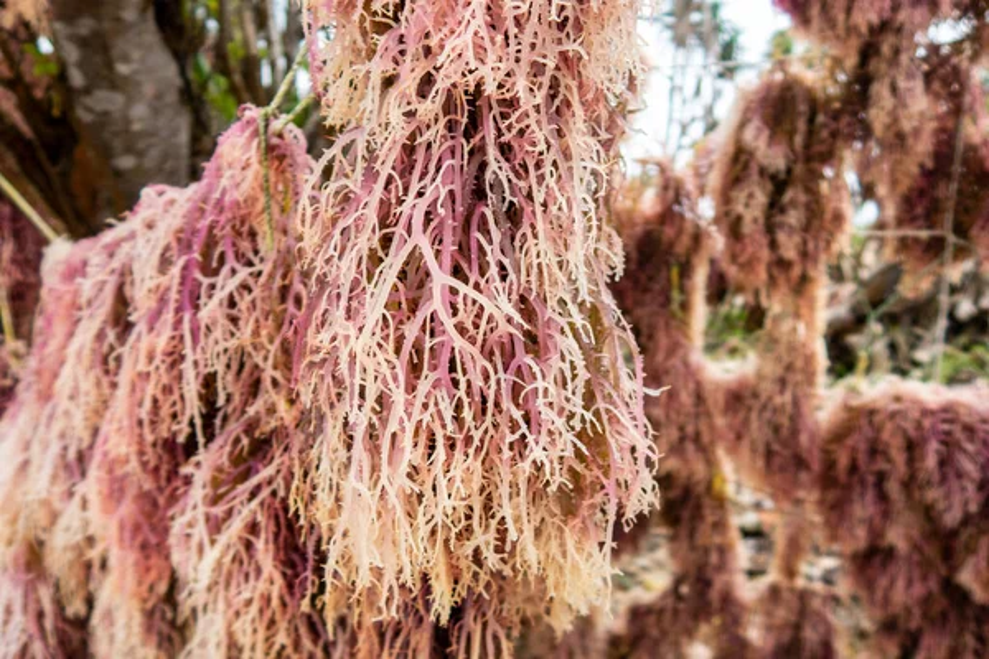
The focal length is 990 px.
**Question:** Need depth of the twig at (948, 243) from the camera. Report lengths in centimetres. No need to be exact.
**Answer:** Approx. 124cm.

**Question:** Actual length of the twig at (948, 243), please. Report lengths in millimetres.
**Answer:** Approx. 400mm.

